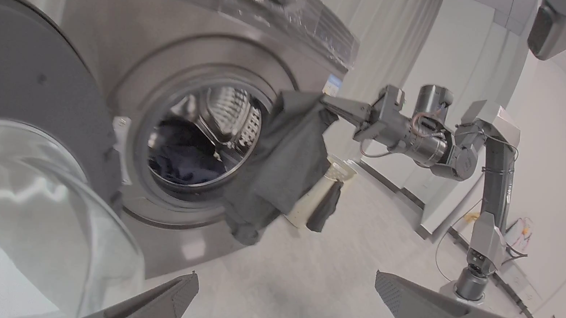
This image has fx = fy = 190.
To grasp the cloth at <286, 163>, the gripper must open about 11.1 cm.
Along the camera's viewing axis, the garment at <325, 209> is 87.1 cm out.
